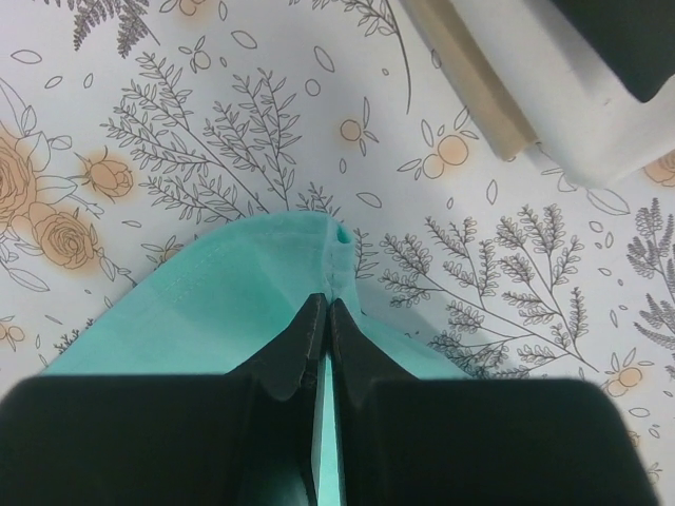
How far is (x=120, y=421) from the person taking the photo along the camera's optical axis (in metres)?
0.031

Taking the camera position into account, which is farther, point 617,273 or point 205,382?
point 617,273

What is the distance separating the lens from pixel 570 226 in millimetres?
173

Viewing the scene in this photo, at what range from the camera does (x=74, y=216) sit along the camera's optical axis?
0.186 m

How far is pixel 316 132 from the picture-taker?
16.8 centimetres

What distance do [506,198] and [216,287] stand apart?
13.3cm

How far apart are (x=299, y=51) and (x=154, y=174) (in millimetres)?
80

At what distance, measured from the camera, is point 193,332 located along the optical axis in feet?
0.647

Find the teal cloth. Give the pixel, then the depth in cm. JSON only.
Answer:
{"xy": [211, 306], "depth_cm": 19.3}

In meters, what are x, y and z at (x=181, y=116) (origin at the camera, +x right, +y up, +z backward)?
(-0.061, 0.058, -0.170)

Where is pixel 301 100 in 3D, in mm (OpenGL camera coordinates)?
(-11, 62, -165)

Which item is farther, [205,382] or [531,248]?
[531,248]

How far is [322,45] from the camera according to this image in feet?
0.520

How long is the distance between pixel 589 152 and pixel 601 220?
0.180 feet

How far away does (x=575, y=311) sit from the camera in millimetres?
185

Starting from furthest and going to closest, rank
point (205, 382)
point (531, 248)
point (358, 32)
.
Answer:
point (531, 248) → point (358, 32) → point (205, 382)

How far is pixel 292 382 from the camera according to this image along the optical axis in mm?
74

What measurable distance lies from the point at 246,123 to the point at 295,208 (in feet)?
0.131
